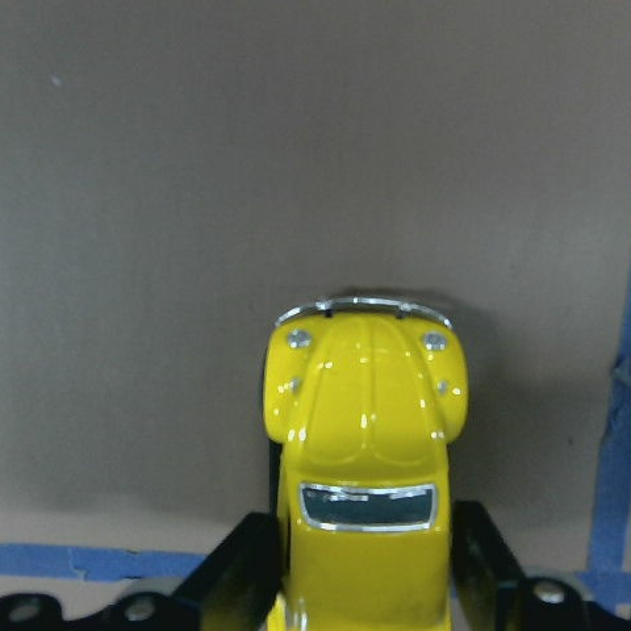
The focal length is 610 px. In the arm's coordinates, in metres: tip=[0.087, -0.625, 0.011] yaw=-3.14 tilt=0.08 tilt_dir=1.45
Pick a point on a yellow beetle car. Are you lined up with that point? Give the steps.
Yellow beetle car: pixel (366, 373)
Going straight down, the gripper lands at: (359, 536)
Offset right in the picture: about 0.000 m
Offset up in the picture: about 0.047 m
Picture right, in the arm's axes = (cos(yaw), sin(yaw)) = (cos(-3.14), sin(-3.14)) = (-1.000, -0.002)
Picture up, in the arm's axes = (-sin(yaw), cos(yaw)) = (0.002, -1.000)
Move = offset right * picture right + offset up * picture up = 0.000 * (-1.000, -0.002) + 0.047 * (0.002, -1.000) = (0.000, -0.047) m
Goal = tip + move = (0.087, -0.625) + (0.000, -0.047) = (0.087, -0.672) m
Distance to move = sqrt(0.000^2 + (-0.047)^2) = 0.047 m
Lined up (within 0.02 m)? 0.047 >= 0.02, so no
